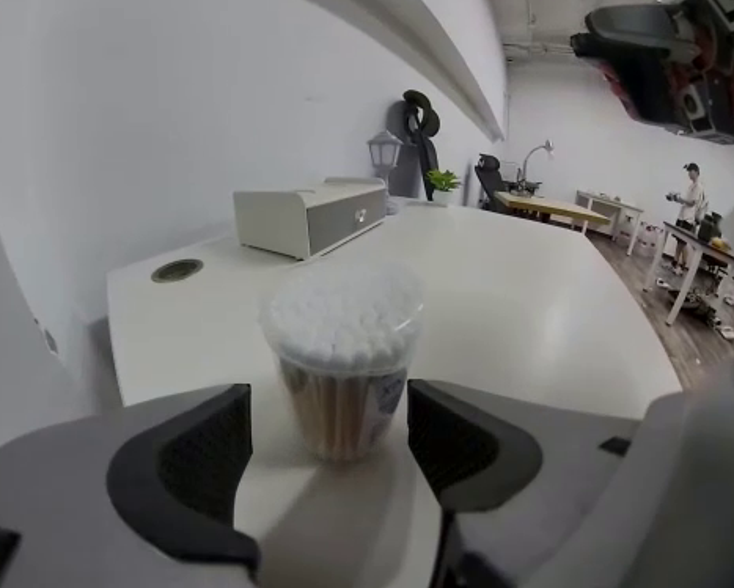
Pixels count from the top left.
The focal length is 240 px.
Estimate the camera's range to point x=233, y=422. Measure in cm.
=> 6.7 cm.
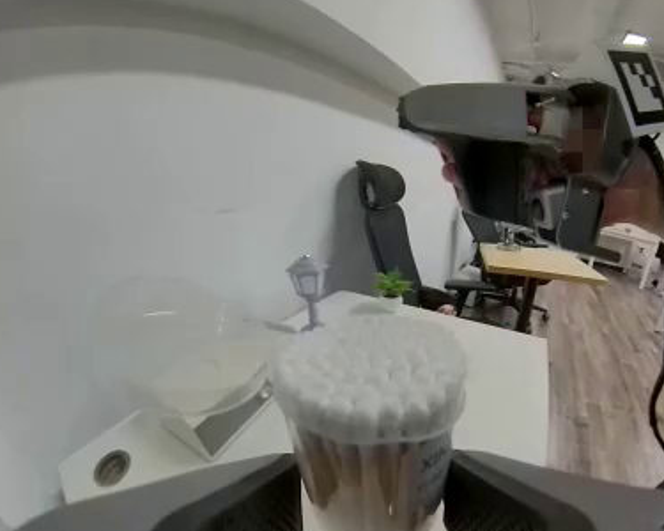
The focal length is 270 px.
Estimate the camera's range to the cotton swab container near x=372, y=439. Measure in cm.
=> 5.0 cm.
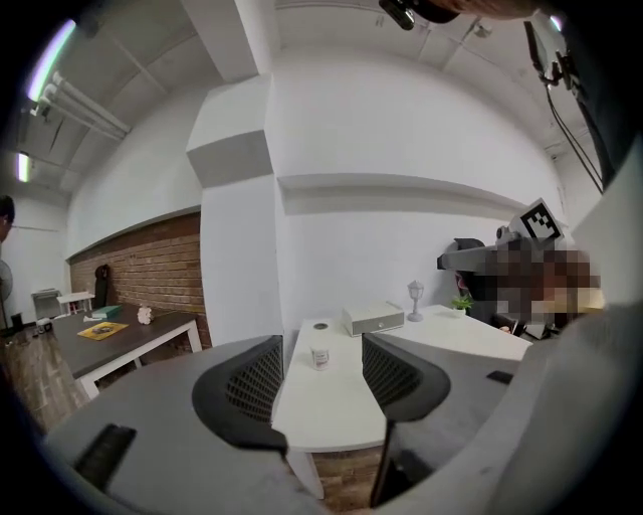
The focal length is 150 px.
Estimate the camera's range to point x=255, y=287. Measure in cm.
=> 63.7 cm.
